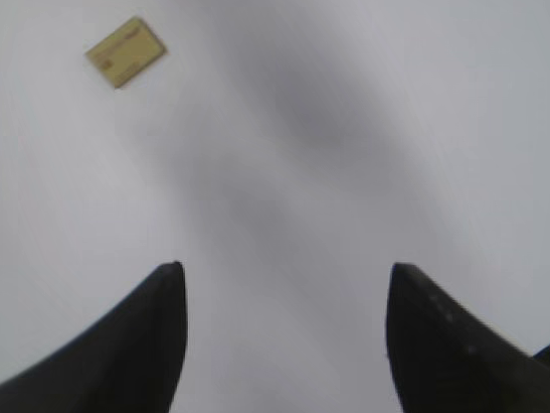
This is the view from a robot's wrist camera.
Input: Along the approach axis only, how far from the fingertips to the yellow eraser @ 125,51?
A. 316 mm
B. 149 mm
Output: B. 149 mm
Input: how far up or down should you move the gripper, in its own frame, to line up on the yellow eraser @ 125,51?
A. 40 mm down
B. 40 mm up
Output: B. 40 mm up
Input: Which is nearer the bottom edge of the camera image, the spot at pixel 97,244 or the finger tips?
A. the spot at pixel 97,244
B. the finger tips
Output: B. the finger tips
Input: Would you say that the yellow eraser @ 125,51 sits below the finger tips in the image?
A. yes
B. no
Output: B. no
